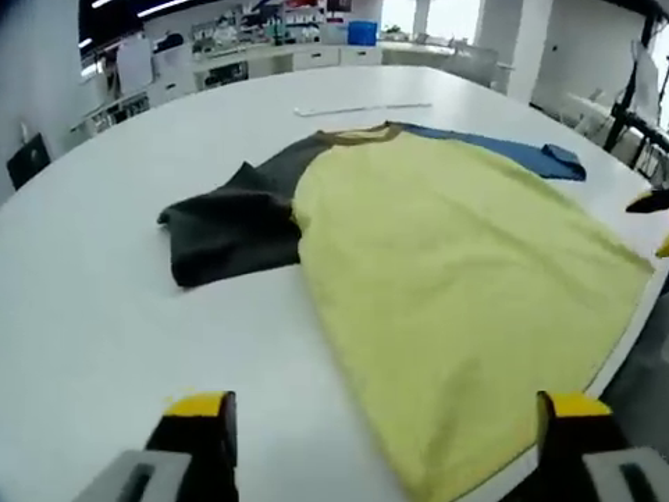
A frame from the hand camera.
[request] Tell me whether the surface at column 430, row 29 is closer to the camera than the surface at column 580, row 198. Answer yes or no.
[reply] No.
[request] If you stretched a string from the surface at column 430, row 29 straight to the surface at column 330, row 246, how long would it be? Give it in centimetres.
[reply] Around 604.1 centimeters.
[request] Need depth of the surface at column 205, row 255 from the camera. Give it in centimetres.
[reply] Somewhere near 23.6 centimeters.
[request] I wonder if the surface at column 241, row 395 is further away from the camera than the surface at column 381, row 239. Answer yes or no.
[reply] No.
[request] At what distance from the camera does the surface at column 194, row 235 appear? Give it in centimetres.
[reply] 24.9 centimeters.
[request] how far is the surface at column 241, row 395 from the surface at column 194, row 235 in real life
Give it in centimetres.
[reply] My estimate is 15.3 centimeters.
